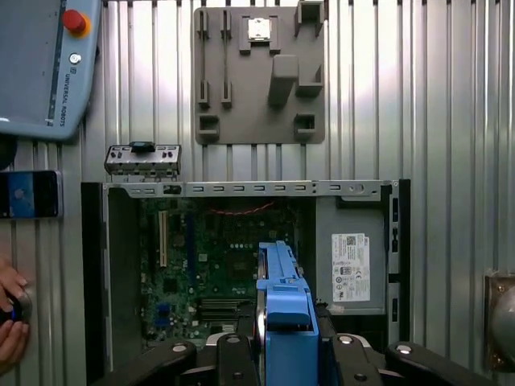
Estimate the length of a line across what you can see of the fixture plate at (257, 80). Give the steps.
Physical span: about 20.4 cm
Edge pixels: (193, 72), (324, 72)
Span in the image = 324 - 193 = 131 px
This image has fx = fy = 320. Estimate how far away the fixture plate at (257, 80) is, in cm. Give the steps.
Depth = focal length * physical span / span in the image = 320 * 20.4 / 131 = 49.8 cm
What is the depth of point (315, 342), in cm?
12.3
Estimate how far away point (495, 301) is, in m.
0.51
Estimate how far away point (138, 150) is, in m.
0.39
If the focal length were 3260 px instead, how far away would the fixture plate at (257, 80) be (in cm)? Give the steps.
Depth = focal length * physical span / span in the image = 3260 * 20.4 / 131 = 507.7 cm
